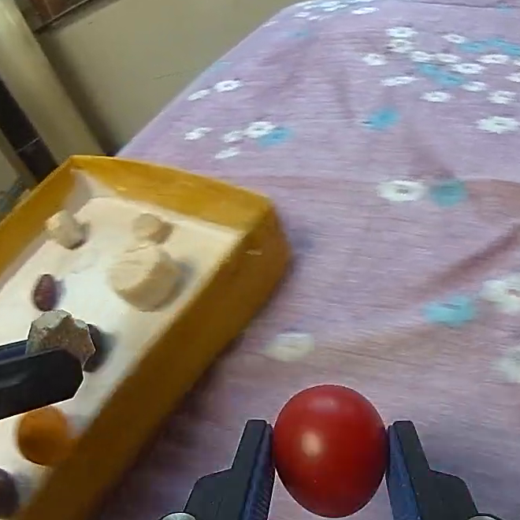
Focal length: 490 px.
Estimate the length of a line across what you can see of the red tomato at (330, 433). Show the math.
Real size: about 3.2 cm
Edge pixels: (330, 384), (330, 517)
Size in pixels = 517 - 384 = 133 px
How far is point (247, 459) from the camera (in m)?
0.098
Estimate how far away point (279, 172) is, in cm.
32.0
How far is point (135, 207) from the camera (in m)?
0.333
